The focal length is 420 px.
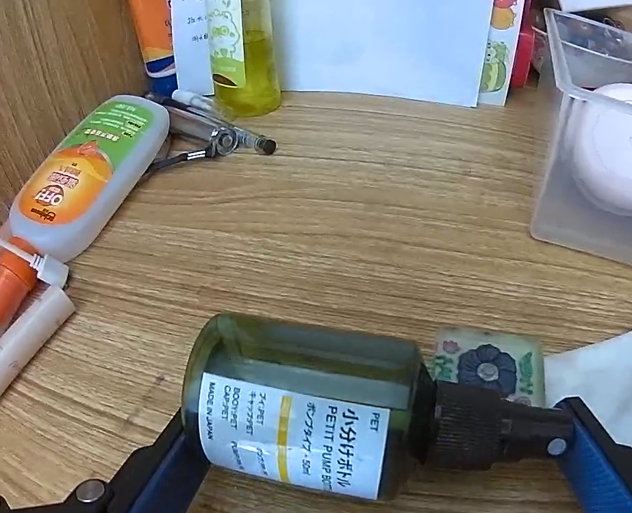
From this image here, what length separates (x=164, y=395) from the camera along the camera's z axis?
5.13 inches

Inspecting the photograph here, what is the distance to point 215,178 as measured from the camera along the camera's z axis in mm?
212

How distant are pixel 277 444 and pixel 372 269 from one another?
9.1 cm

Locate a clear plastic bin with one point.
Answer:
[557,186]

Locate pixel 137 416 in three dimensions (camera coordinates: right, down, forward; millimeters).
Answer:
(-62, 52, 125)

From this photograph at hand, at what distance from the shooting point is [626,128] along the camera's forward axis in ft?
0.357

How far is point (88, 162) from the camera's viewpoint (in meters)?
0.188

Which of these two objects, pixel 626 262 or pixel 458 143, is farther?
pixel 458 143

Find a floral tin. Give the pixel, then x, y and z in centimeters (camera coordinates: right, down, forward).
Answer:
[488, 367], at (5.0, 3.3, 11.3)

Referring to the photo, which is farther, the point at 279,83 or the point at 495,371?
the point at 279,83

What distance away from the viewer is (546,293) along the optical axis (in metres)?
0.146

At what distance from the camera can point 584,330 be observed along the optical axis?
0.432 ft

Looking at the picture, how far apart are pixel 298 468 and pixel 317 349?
2.6cm

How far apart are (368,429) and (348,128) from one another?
195 millimetres

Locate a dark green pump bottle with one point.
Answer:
(310, 408)

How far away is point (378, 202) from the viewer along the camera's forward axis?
0.622ft

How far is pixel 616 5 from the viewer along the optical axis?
0.663 feet

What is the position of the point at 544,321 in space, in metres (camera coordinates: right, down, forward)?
(0.083, 0.023, 0.137)

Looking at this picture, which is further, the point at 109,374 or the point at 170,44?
the point at 170,44

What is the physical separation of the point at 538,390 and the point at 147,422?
12.4 centimetres
